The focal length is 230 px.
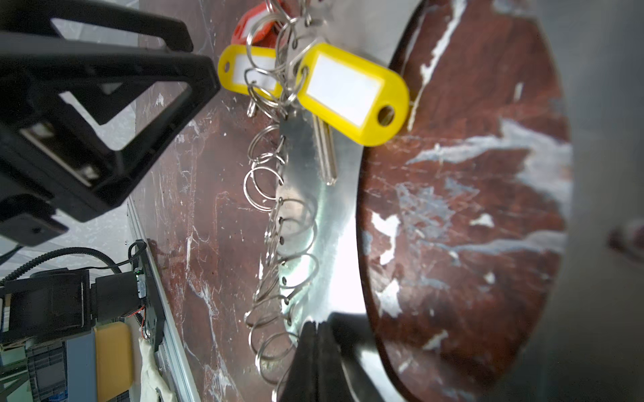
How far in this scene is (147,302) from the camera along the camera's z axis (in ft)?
1.160

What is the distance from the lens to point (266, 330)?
13.4 centimetres

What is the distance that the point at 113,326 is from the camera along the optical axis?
1.868ft

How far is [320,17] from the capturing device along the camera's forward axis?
9.5cm

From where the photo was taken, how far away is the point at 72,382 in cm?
46.3

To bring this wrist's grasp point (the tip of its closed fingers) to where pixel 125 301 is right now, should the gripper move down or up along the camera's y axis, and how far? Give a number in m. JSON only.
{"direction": "down", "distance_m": 0.090}

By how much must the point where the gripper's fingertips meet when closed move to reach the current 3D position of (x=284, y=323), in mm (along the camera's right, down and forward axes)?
(-14, 9, 25)

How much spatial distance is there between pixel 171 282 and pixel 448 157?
1.099 feet

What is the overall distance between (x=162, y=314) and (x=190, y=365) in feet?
0.371

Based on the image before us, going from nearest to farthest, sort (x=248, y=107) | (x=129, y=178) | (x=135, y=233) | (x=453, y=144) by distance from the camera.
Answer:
(x=453, y=144), (x=129, y=178), (x=248, y=107), (x=135, y=233)

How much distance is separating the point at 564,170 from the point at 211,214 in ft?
0.654

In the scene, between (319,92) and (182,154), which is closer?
(319,92)

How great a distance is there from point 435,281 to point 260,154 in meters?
0.108

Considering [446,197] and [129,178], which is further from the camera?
[129,178]

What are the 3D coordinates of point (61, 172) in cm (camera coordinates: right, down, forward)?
(-9.8, -1.1, 8.8)

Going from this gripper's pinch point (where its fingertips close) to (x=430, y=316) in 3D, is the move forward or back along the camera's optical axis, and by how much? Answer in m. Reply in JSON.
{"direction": "back", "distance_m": 0.024}

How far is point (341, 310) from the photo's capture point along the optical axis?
92 millimetres

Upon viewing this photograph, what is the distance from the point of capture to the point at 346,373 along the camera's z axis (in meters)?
0.091

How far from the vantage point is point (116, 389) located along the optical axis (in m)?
0.529

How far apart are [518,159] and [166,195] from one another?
1.113ft

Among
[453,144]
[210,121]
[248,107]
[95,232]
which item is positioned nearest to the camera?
[453,144]

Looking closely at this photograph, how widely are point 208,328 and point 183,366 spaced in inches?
4.29

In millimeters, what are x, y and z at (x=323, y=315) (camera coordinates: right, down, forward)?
(4, 46, 99)

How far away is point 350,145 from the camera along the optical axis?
0.086 m

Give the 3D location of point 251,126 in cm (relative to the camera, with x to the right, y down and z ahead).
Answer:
(-3.9, -4.5, 14.2)

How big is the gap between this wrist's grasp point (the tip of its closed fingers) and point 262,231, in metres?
0.061

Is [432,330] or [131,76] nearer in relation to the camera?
[432,330]
